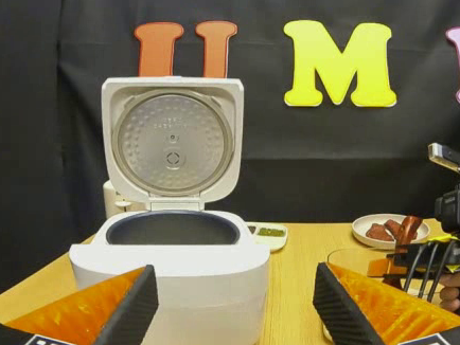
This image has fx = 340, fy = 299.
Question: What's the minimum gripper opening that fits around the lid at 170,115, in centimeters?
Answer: 22.2 centimeters

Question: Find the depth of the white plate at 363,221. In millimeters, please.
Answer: 773 millimeters

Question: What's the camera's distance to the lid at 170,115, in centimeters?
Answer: 51.9 centimeters

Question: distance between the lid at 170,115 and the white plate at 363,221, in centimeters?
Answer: 56.1 centimeters

